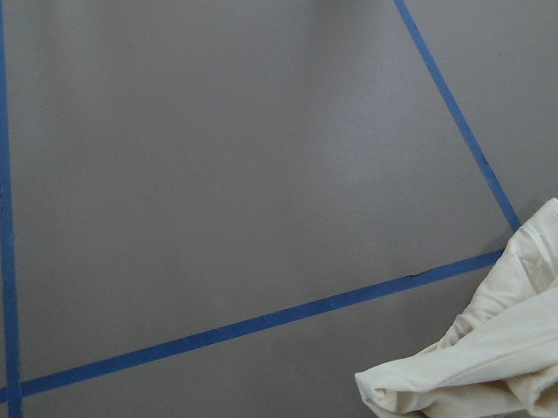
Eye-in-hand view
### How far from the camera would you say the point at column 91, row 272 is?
about 12.3 inches

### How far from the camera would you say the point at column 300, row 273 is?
about 12.5 inches

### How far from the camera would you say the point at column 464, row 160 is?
about 14.0 inches

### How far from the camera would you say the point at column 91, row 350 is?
about 11.5 inches

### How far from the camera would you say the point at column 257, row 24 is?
about 16.0 inches

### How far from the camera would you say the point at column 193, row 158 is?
about 13.8 inches

